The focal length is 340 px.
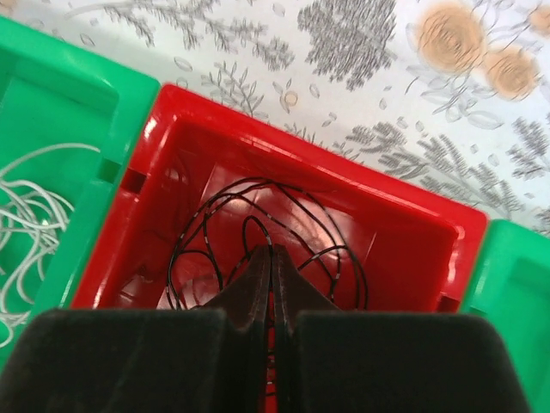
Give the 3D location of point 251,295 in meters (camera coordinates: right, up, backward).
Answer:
(-0.006, -0.023, -0.089)

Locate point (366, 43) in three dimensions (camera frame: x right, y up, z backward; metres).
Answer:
(0.053, 0.096, -0.193)

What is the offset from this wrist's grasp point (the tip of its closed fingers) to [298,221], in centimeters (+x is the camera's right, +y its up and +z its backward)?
(1.4, 1.3, -3.5)

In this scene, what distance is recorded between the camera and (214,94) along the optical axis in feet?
0.625

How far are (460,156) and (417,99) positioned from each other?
0.041m

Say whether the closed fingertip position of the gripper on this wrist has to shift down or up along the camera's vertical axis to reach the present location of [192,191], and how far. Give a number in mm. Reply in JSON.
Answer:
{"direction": "up", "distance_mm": 28}

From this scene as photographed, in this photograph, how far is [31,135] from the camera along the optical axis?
183 millimetres

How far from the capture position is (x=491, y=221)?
0.376ft

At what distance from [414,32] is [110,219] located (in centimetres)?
19.2

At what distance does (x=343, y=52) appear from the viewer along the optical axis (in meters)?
0.193

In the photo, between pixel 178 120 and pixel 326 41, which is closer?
pixel 178 120

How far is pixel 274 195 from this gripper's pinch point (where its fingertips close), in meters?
0.044

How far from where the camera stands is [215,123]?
0.361 ft

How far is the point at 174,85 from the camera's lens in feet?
0.362

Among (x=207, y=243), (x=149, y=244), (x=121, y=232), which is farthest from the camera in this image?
(x=207, y=243)

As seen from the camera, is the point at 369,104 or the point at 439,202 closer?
the point at 439,202

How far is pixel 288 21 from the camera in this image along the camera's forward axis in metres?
0.192

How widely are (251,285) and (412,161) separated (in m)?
0.137

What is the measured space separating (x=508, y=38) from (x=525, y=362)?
0.187m

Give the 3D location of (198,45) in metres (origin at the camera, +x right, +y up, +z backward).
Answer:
(-0.044, 0.094, -0.191)

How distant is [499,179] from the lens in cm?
19.4

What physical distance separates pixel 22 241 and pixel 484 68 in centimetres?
27.6

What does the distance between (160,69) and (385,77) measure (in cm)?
12.9

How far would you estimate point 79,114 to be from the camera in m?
0.183

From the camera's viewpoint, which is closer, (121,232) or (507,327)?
(121,232)

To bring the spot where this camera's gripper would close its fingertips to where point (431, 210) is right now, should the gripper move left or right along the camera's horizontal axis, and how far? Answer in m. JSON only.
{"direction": "right", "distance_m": 0.054}

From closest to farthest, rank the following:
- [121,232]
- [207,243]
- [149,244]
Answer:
[121,232], [149,244], [207,243]
